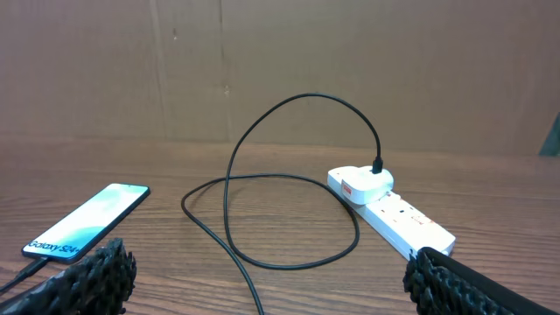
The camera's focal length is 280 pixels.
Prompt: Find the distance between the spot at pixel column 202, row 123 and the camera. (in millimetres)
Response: 646 millimetres

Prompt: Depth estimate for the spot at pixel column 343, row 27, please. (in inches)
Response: 21.1 inches

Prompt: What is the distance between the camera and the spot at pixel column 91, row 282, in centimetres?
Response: 7.2 centimetres

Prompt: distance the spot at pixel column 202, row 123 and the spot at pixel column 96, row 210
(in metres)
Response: 0.297 metres

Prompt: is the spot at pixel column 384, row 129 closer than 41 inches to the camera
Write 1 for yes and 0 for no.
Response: 1

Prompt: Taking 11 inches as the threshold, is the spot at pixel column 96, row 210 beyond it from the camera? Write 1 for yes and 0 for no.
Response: 1

